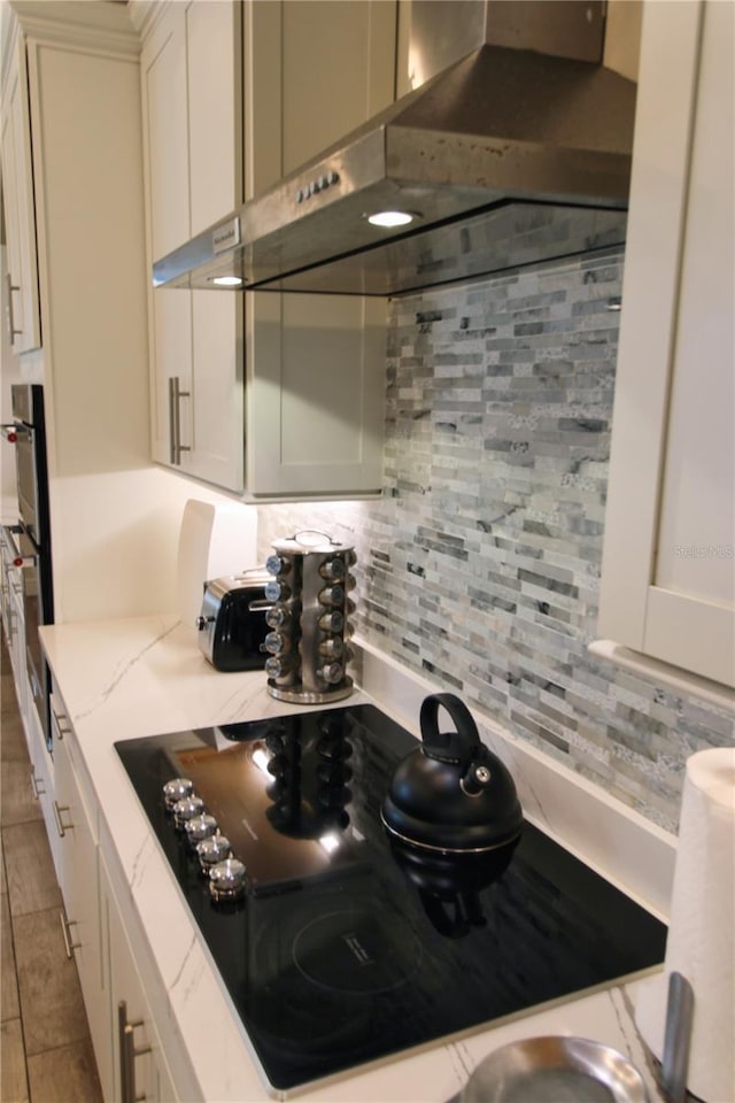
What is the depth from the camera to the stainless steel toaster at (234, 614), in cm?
206.2
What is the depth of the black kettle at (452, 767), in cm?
127.7
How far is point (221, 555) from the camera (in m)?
2.35
